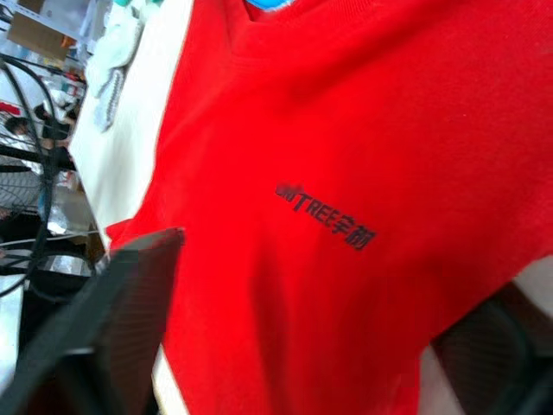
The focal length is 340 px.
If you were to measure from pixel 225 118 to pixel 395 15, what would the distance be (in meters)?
0.112

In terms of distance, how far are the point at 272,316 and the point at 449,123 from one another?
0.095m

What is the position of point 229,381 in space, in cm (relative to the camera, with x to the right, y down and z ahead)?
(-2.1, 7.8, 14.8)

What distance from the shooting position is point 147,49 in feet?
1.307

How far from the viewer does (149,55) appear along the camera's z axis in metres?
0.388

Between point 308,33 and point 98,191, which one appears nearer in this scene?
point 308,33

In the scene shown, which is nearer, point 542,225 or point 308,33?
point 542,225

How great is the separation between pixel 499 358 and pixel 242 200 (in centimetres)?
12.7

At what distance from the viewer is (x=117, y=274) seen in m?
0.071

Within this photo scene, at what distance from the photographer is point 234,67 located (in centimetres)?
19.3

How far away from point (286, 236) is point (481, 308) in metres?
0.080

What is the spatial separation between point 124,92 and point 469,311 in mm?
473

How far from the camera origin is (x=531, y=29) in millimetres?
76

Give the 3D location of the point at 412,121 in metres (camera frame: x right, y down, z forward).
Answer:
(0.039, -0.024, 0.096)

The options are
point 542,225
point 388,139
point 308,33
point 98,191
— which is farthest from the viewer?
point 98,191

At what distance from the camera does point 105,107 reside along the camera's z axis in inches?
18.67

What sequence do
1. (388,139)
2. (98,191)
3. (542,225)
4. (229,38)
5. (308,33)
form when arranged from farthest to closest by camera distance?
(98,191) > (229,38) > (308,33) > (388,139) > (542,225)

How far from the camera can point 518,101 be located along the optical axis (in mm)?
74

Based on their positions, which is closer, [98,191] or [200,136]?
[200,136]

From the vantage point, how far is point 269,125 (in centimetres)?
16.4

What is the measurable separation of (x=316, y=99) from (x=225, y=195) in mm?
73

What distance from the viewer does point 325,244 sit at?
11.9 cm

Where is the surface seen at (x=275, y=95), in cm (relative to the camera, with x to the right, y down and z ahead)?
(0.0, -5.2, 16.2)
